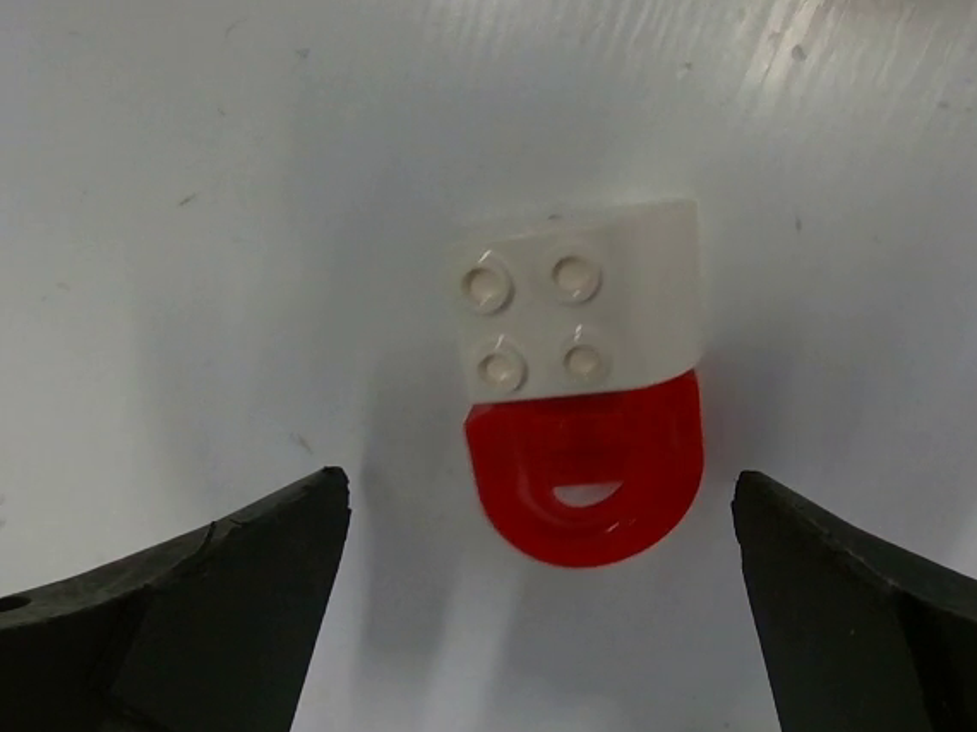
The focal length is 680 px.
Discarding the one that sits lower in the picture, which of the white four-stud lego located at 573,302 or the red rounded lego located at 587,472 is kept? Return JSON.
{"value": "the white four-stud lego"}
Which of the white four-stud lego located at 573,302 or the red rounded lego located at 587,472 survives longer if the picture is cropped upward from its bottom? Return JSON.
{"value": "the white four-stud lego"}
